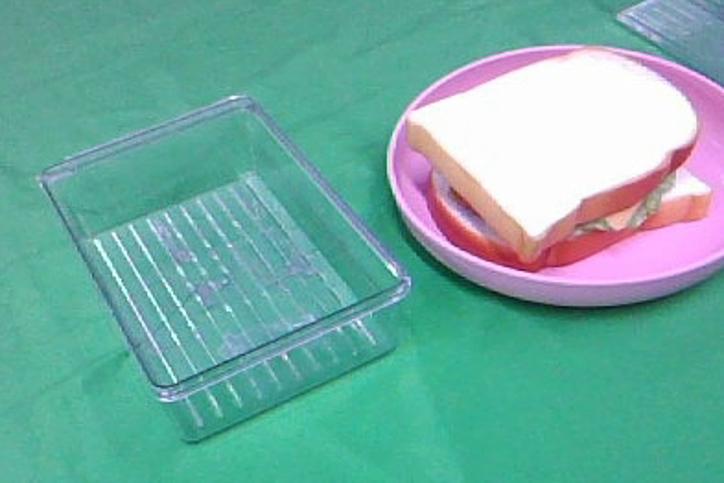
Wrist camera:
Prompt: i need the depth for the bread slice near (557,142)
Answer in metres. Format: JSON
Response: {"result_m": 0.487}

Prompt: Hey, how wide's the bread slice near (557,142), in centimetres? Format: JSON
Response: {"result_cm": 13.5}

